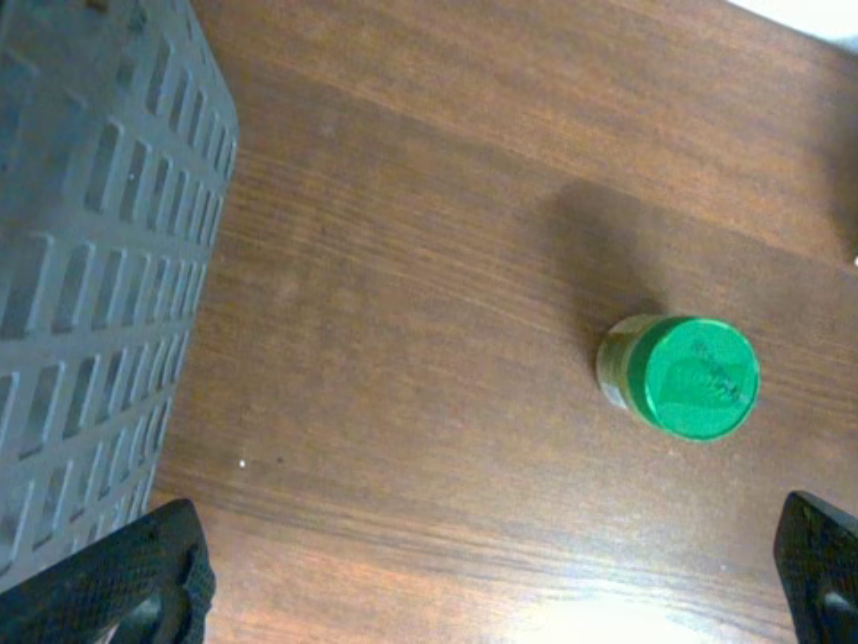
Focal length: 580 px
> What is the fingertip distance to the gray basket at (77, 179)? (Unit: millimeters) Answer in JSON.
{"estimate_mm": 152}
